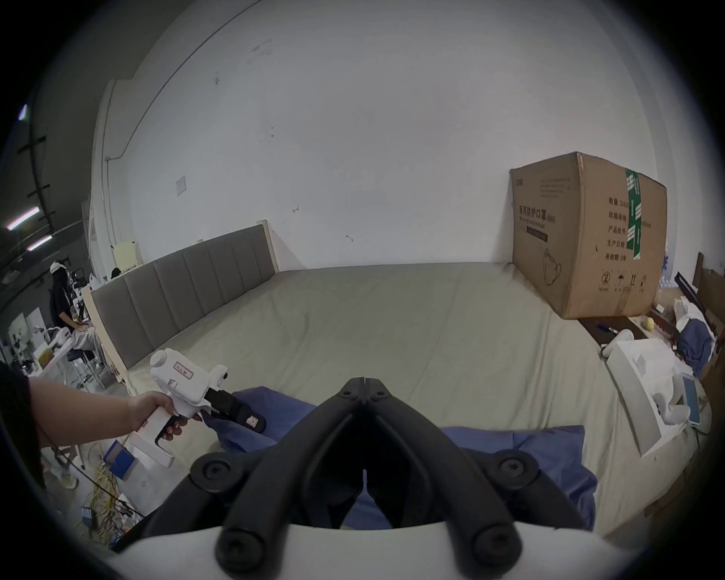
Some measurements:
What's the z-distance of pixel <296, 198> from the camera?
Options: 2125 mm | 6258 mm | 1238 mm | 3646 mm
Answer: 1238 mm
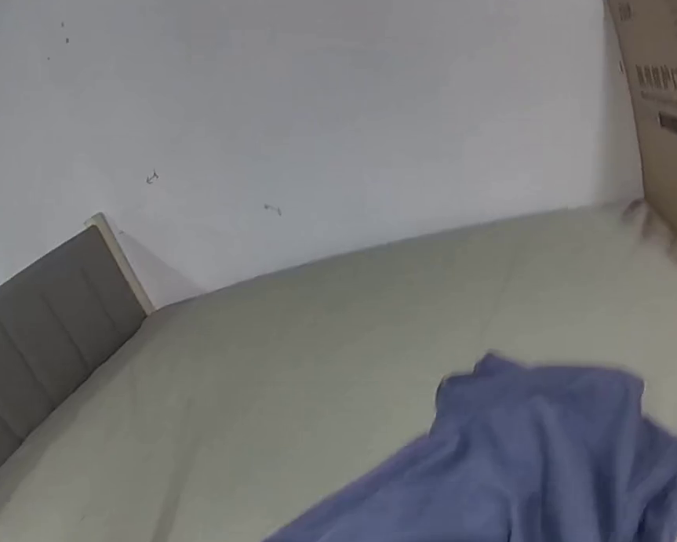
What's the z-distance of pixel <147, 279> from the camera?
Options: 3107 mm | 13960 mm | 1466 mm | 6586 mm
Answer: 1466 mm
